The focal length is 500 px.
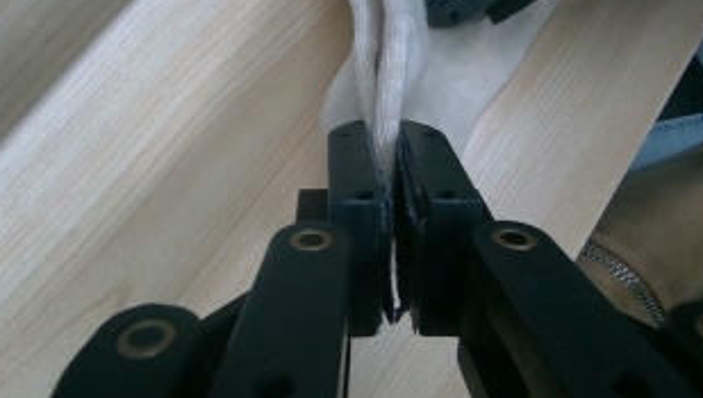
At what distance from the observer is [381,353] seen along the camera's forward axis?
0.17 meters

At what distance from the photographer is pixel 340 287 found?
0.220 ft

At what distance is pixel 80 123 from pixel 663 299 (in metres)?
0.23

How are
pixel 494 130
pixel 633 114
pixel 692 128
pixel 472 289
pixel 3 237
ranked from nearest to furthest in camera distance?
pixel 472 289
pixel 3 237
pixel 494 130
pixel 633 114
pixel 692 128

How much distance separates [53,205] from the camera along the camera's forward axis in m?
0.14

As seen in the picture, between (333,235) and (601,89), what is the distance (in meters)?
0.16

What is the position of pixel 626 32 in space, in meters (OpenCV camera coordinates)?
(0.113, -0.068, 0.199)

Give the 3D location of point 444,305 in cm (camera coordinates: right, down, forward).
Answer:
(1.6, 1.8, 8.7)

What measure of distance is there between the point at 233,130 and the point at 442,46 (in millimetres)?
74

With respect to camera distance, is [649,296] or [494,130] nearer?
[494,130]

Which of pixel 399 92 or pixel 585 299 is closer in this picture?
pixel 585 299

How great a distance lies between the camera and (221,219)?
0.496 feet

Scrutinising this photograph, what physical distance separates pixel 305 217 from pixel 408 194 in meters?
0.02

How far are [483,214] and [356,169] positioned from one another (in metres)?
0.03

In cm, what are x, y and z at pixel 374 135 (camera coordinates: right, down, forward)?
(0.5, -1.5, 11.2)

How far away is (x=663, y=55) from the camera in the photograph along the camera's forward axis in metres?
0.21

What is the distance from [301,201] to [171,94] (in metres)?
0.07

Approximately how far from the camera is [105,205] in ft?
0.46

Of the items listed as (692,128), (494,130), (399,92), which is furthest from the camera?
(692,128)

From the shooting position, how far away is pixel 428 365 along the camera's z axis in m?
0.17

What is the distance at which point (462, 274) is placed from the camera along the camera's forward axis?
0.08 m

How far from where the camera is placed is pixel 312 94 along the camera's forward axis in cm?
15.9

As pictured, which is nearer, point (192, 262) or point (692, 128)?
point (192, 262)
